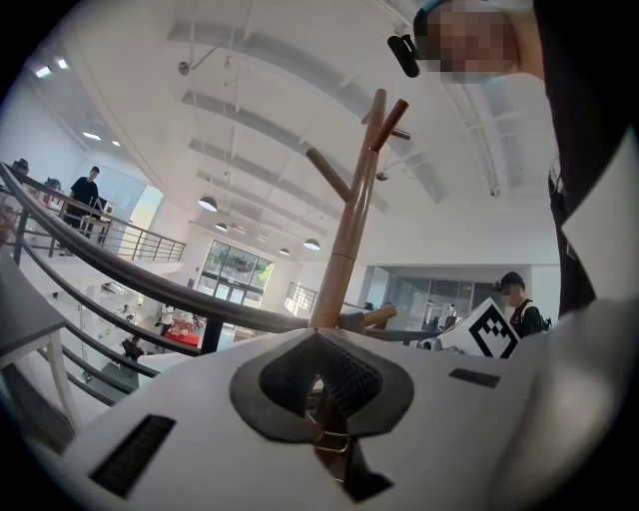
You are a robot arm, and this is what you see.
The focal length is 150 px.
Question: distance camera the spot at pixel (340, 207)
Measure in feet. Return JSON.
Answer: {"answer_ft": 14.1}

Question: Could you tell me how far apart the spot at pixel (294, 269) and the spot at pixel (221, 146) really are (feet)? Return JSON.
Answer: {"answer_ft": 17.1}

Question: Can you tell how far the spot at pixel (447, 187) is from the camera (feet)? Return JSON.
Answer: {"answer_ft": 7.4}

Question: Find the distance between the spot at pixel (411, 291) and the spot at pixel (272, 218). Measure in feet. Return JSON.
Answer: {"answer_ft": 18.7}

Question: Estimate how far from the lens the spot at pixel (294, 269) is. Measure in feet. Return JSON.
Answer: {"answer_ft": 21.7}

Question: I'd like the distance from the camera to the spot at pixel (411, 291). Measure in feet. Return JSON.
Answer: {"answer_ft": 14.9}

